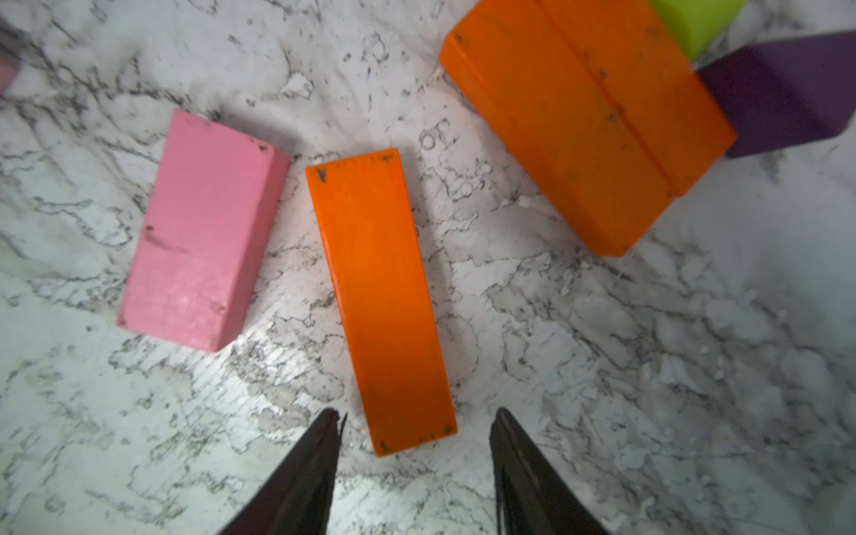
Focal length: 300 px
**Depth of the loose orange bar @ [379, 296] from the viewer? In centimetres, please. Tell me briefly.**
The loose orange bar @ [379, 296] has a depth from the camera of 9.5 centimetres.

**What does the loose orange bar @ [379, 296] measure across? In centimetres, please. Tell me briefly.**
The real width of the loose orange bar @ [379, 296] is roughly 2.9 centimetres.

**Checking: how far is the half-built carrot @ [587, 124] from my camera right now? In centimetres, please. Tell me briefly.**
From the viewpoint of this photo, the half-built carrot @ [587, 124] is 9.7 centimetres away.

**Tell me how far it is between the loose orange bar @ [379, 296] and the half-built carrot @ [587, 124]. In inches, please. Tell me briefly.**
The distance separating the loose orange bar @ [379, 296] and the half-built carrot @ [587, 124] is roughly 3.3 inches.

